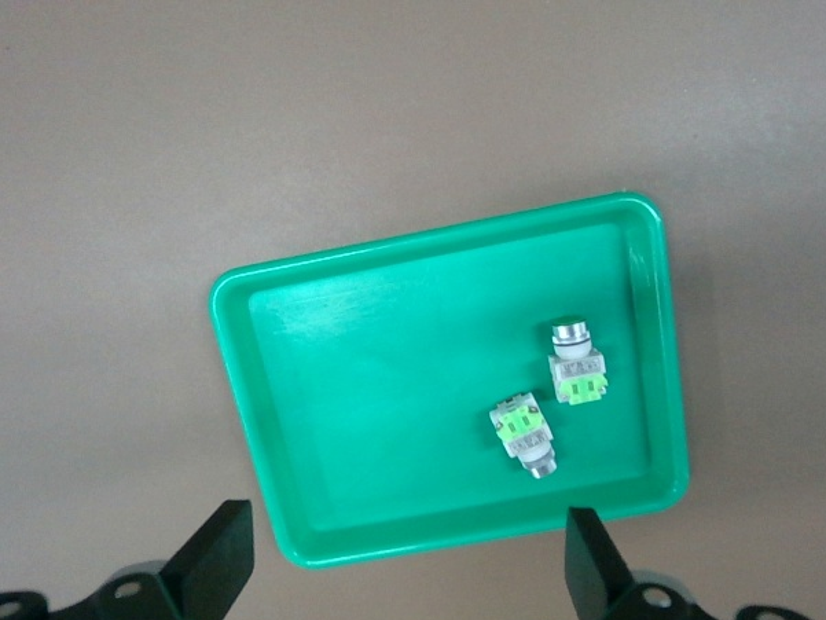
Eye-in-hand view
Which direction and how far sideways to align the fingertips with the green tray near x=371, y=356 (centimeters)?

4.8 left

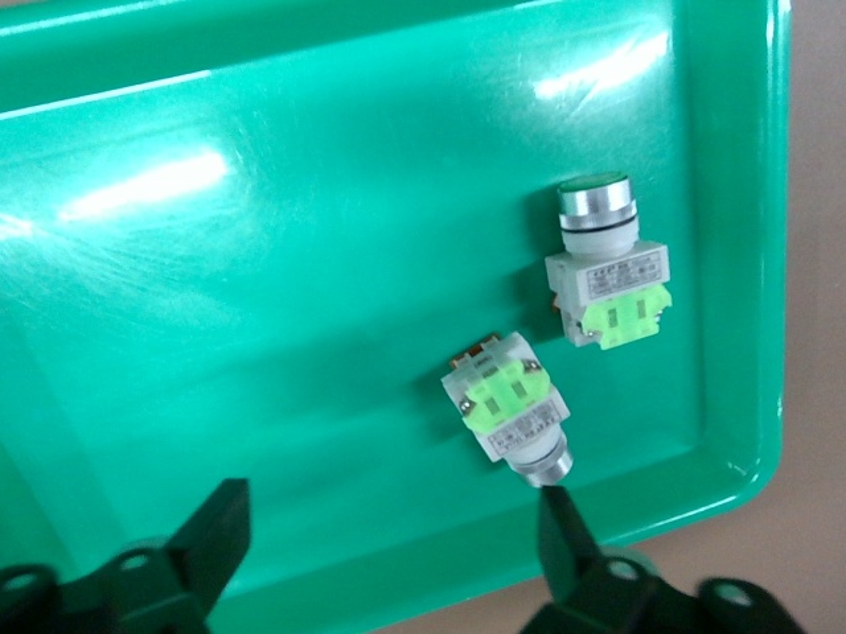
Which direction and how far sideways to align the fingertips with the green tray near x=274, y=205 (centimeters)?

4.6 left

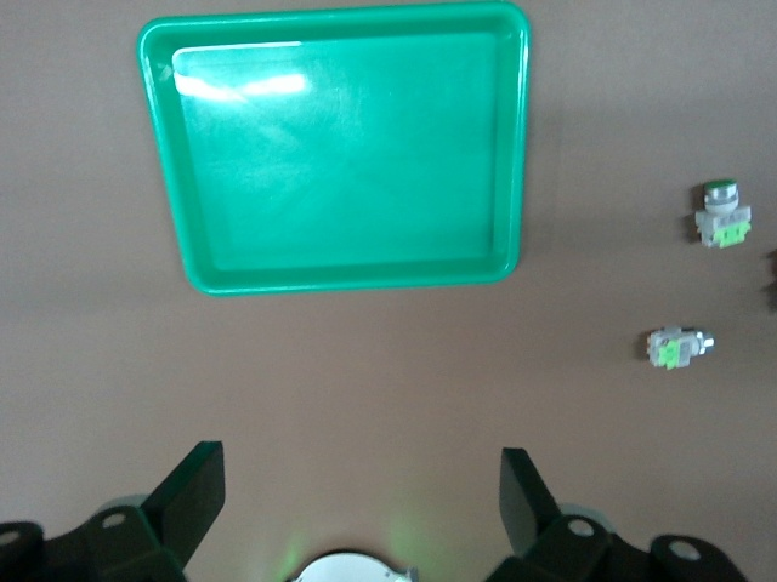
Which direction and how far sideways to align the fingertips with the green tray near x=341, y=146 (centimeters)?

3.9 left

